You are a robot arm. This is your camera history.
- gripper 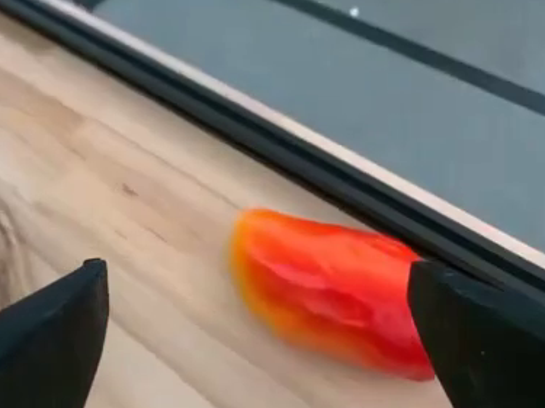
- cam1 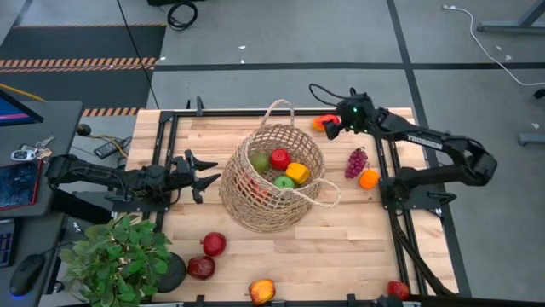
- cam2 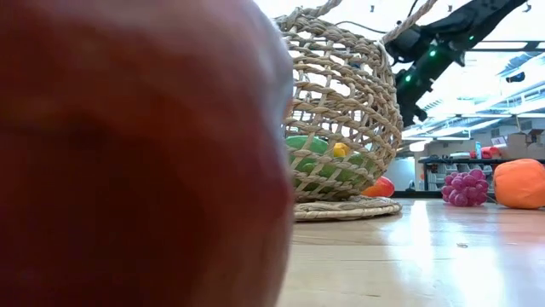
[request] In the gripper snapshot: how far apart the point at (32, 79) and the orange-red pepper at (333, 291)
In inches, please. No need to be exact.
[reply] ~12 inches
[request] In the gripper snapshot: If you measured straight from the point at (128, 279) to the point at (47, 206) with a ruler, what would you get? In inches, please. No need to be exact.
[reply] Looks like 3 inches.
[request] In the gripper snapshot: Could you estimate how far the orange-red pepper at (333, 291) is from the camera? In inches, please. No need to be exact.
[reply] About 9 inches from the camera.
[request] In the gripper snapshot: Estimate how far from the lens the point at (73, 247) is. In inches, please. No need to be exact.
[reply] 11 inches from the camera.
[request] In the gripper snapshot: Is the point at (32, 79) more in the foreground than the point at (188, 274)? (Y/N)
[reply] N
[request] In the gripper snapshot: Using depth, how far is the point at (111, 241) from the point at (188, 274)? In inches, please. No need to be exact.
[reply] Looks like 2 inches.
